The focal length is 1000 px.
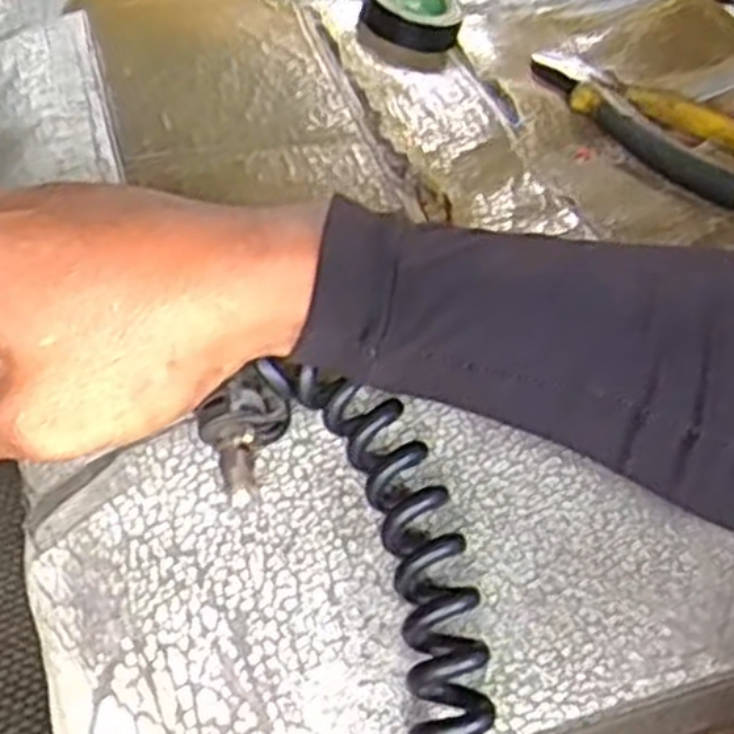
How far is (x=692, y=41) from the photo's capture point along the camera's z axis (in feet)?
1.81

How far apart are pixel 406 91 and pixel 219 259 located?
23.1 cm

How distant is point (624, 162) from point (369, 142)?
0.13 metres

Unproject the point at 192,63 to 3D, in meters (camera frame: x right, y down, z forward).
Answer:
(-0.081, -0.141, 0.460)

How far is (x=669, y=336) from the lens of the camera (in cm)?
27.3

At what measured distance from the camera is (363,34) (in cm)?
50.9

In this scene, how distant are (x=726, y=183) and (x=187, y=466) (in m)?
0.27

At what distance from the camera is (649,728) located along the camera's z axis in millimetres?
290

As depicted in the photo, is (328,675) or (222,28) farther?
(222,28)

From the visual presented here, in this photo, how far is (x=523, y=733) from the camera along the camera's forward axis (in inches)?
11.04

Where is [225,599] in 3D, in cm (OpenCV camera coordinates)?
(-4.0, 6.5, 28.9)

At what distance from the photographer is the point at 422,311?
265mm

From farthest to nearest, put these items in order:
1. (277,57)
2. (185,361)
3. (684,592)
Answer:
(277,57) → (684,592) → (185,361)

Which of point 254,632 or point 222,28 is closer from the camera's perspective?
point 254,632

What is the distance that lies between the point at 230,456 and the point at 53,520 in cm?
6.5

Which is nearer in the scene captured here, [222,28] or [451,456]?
[451,456]

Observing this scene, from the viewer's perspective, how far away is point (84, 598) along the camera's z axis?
1.009 ft

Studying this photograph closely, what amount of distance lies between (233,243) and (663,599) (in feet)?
0.54

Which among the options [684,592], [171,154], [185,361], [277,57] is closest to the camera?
[185,361]

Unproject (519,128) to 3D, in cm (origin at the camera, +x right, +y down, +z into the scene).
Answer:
(7.3, -11.5, 47.0)

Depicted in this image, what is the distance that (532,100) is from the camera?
1.627ft

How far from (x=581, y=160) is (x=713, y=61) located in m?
0.13

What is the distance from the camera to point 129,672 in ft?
0.95
